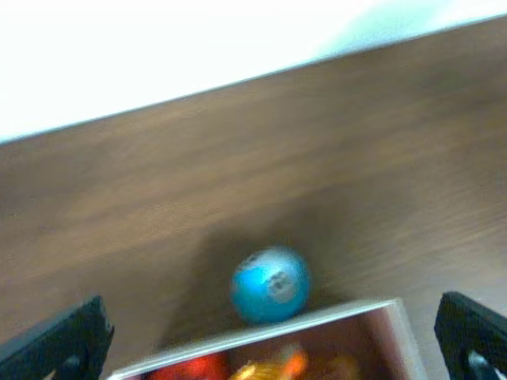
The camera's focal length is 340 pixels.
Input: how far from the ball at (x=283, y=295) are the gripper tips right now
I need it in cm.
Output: 18.6
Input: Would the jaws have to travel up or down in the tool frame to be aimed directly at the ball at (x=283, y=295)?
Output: down
